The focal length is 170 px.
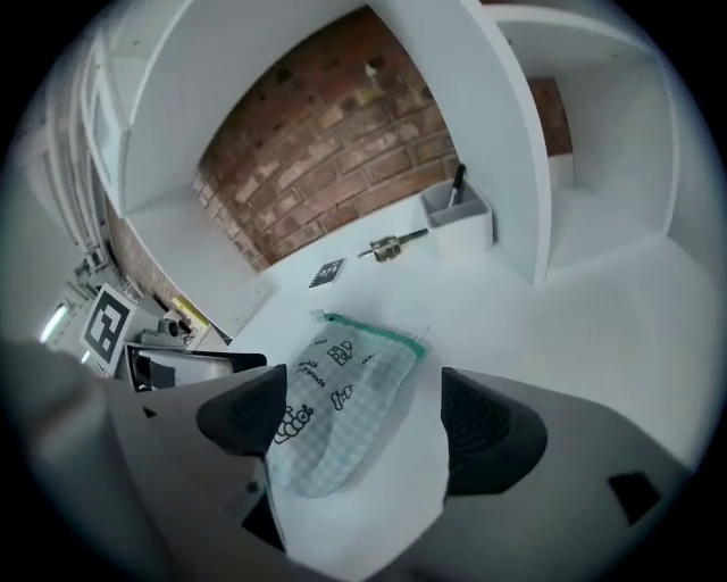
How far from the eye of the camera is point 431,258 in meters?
0.272

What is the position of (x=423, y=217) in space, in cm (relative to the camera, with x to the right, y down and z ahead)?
(12.8, -14.4, 33.4)

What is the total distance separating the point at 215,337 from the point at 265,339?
1.069m

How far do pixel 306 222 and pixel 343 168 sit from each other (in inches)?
7.66

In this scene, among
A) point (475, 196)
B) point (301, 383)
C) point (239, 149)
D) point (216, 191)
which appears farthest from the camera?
point (216, 191)

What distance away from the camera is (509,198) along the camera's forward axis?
0.141 metres

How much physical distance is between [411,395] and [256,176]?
62.4 cm

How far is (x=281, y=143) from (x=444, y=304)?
52.7 centimetres

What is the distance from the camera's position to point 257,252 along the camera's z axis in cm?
60.4

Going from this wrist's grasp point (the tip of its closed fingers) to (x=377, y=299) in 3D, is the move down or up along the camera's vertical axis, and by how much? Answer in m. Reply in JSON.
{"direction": "up", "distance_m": 0.032}

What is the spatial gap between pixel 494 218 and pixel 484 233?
0.095 ft

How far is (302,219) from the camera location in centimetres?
48.5

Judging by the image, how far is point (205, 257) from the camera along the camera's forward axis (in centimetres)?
41.8

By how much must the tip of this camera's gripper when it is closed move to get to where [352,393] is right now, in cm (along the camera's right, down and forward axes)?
(-0.2, 4.3, 3.0)

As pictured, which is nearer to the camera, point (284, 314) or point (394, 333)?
point (394, 333)

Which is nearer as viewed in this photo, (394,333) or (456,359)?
(456,359)

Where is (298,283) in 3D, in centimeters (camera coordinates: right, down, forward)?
(-19.0, -0.8, 48.6)

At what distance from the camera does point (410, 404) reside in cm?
13.2

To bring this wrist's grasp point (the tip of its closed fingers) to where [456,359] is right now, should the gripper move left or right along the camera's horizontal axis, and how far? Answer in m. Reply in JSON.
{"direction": "right", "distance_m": 0.095}

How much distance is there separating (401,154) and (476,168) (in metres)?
0.208

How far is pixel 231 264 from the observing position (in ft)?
1.628

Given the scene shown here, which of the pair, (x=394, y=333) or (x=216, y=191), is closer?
(x=394, y=333)

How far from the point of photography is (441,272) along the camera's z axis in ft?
0.780

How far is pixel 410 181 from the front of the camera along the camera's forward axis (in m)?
0.367

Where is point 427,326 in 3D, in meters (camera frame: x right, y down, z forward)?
(0.075, 0.046, 0.185)

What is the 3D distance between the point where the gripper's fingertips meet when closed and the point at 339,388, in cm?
5.3

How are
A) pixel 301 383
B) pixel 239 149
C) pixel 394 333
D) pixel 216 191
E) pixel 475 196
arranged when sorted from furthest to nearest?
pixel 216 191
pixel 239 149
pixel 475 196
pixel 394 333
pixel 301 383
